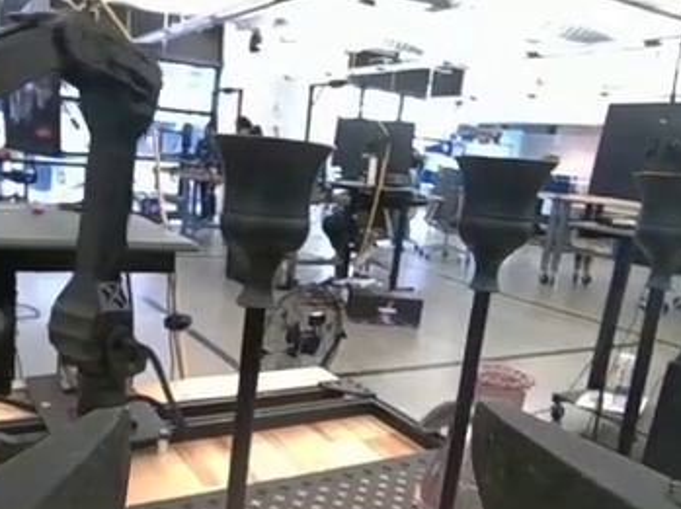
Prompt: How far is it, along the gripper's heading, from the fingertips to the black candle stick holder at (680, 197)? In metres, please.
Response: 0.150 m

Prompt: Aligning with the black candle stick holder at (680, 197). Lateral correction? Vertical correction? In metres, please.
Response: 0.157 m to the right, 0.014 m up

